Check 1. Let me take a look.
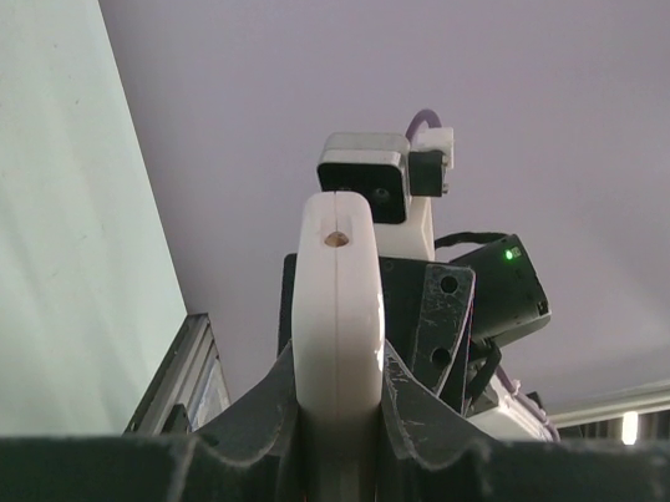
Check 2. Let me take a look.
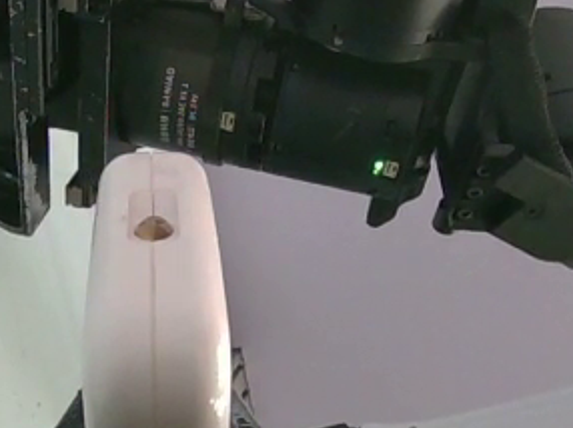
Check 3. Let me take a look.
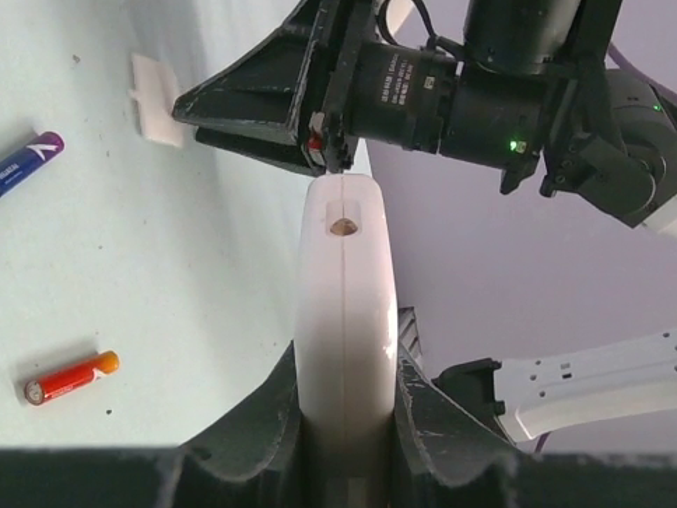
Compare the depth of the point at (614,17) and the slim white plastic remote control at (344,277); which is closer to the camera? the slim white plastic remote control at (344,277)
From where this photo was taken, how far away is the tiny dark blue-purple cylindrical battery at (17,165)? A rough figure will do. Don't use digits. twenty-two centimetres
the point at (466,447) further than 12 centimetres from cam no
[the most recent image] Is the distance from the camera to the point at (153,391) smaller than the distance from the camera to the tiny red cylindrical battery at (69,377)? no
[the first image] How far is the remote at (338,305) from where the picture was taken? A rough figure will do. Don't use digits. nine centimetres
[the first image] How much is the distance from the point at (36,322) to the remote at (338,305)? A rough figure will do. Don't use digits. thirty-four centimetres
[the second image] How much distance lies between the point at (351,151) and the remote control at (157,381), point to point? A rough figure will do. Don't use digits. twenty centimetres
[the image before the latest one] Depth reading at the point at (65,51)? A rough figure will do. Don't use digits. twenty-six centimetres
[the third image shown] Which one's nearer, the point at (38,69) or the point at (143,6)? the point at (38,69)
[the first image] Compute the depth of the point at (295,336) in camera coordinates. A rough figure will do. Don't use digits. nine centimetres
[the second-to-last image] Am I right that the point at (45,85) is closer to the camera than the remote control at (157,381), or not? no
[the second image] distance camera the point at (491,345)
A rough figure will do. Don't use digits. eighty-two centimetres
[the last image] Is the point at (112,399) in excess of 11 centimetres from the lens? yes
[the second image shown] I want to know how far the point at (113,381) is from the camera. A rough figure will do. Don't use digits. nine centimetres
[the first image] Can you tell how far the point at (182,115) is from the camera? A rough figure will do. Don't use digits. sixty-seven centimetres
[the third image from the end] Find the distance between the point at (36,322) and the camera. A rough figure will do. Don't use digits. thirty-five centimetres
